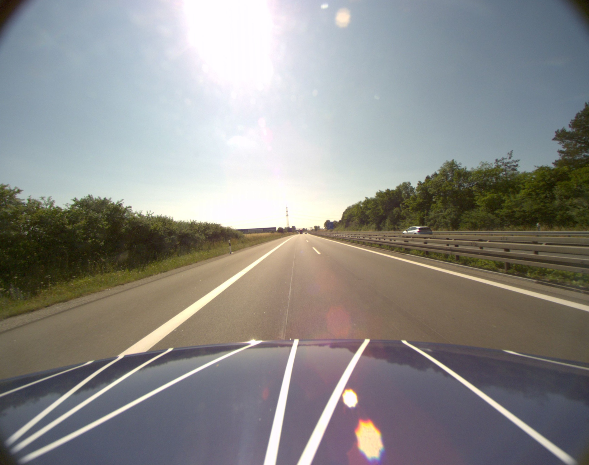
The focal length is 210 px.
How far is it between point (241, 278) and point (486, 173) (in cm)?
3624

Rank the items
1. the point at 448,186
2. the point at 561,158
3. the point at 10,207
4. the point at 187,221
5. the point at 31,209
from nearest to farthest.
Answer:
the point at 10,207
the point at 31,209
the point at 187,221
the point at 561,158
the point at 448,186

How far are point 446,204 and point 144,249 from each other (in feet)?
131

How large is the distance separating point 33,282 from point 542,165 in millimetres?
40561

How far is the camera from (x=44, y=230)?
809 cm

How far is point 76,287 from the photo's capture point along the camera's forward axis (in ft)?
24.3

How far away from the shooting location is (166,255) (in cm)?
1321

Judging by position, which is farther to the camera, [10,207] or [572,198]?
[572,198]

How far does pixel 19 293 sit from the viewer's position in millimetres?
6514

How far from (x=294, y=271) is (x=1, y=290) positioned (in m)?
9.03

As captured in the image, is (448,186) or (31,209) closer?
(31,209)

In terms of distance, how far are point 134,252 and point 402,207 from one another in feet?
181

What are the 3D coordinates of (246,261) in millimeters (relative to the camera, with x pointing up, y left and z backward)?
(-1740, 2825, -12398)

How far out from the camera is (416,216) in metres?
45.4

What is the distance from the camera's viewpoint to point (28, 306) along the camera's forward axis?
561 cm

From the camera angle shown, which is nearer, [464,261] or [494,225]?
[464,261]

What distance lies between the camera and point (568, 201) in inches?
760

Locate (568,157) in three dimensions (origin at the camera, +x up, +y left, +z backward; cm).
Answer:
(804, -2957, -2233)

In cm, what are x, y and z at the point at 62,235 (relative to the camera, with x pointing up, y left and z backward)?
(-13, 948, -867)

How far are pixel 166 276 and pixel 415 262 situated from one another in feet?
36.9

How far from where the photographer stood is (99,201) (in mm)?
10806

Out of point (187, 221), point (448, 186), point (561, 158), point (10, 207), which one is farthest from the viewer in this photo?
point (448, 186)

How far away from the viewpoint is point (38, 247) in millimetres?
7917
